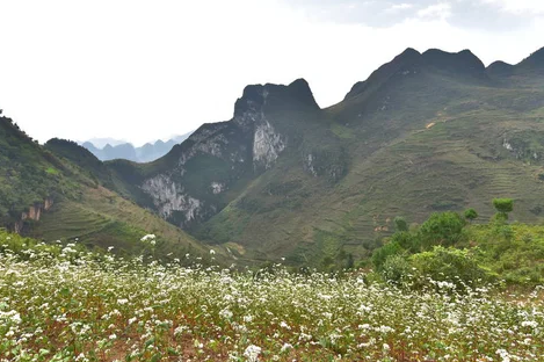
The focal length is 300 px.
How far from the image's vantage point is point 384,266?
24.9 metres

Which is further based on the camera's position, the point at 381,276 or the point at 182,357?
the point at 381,276

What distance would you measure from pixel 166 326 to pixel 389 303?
8183 mm

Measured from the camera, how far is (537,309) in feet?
39.1

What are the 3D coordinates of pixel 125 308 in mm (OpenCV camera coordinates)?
(-3732, 3227, 7308)

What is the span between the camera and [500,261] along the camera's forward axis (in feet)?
95.0

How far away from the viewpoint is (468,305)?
36.4 ft

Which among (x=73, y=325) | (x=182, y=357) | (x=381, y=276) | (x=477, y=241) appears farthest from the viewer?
(x=477, y=241)

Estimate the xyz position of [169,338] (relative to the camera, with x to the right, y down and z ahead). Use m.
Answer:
(-2.42, 3.68, 6.84)

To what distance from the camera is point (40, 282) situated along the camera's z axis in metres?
8.14

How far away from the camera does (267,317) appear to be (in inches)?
321

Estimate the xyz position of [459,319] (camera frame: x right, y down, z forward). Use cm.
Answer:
(571, 426, 962)

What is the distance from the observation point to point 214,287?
966 cm

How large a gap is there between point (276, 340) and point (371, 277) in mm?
22863

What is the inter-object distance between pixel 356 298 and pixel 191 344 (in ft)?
18.7

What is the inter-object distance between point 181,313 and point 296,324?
3.12 metres

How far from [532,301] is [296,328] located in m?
14.5

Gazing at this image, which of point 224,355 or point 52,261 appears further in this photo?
point 52,261

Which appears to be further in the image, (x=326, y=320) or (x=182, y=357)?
(x=326, y=320)

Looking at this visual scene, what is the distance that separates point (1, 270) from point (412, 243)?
1677 inches

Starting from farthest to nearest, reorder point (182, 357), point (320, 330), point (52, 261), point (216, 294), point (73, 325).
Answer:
point (52, 261) > point (216, 294) > point (320, 330) > point (182, 357) > point (73, 325)

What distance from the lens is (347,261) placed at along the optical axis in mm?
64398

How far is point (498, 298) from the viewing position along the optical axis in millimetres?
13599
